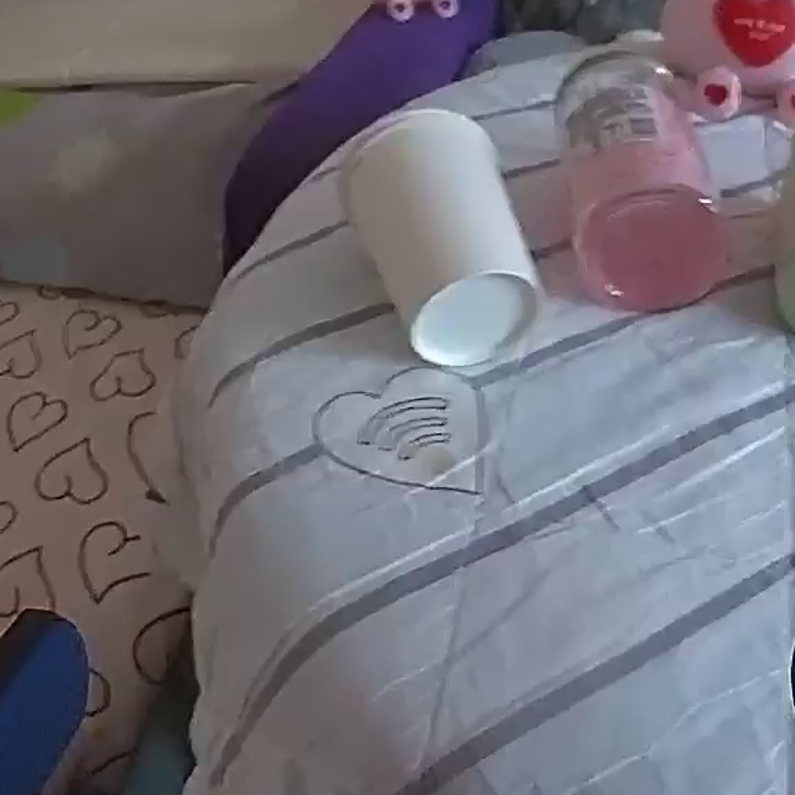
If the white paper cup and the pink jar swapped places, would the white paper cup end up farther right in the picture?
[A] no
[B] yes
B
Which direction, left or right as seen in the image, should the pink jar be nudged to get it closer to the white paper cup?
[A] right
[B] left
B
